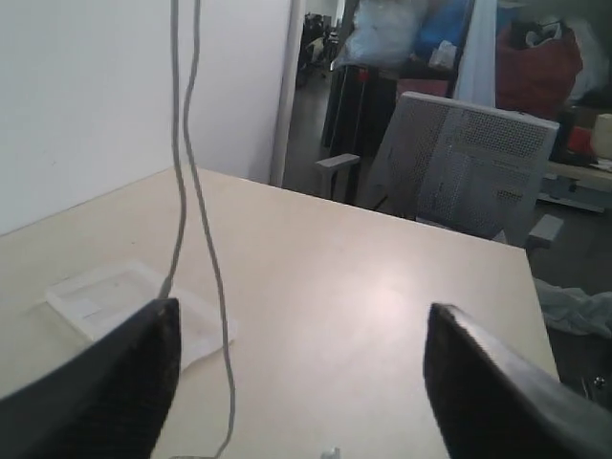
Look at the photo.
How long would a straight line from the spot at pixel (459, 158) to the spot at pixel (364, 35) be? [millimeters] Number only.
2021

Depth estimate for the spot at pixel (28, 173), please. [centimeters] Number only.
61.9

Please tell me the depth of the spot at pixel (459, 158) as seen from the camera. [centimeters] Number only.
134.1

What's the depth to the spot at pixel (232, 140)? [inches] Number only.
44.8

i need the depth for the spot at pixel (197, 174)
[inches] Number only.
36.8

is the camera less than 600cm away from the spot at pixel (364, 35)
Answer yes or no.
yes

